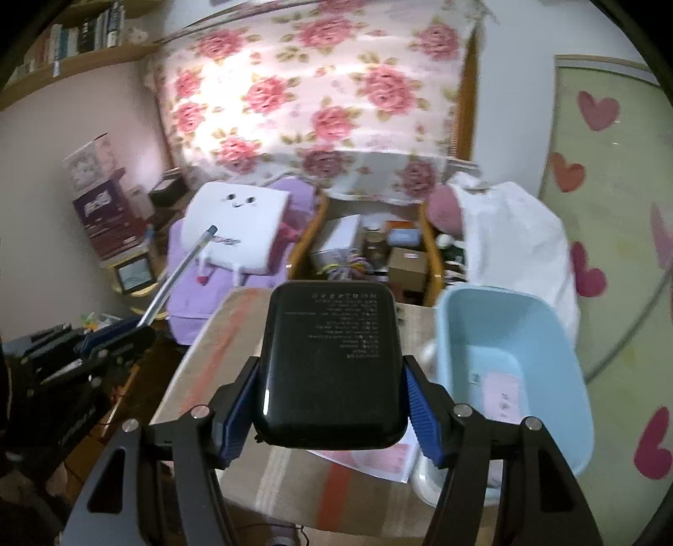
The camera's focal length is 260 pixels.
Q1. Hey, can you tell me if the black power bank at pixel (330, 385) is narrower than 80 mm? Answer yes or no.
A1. yes

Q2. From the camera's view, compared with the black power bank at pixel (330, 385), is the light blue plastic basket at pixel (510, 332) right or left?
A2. right

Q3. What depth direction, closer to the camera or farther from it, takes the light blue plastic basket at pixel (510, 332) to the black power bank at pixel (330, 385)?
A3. closer

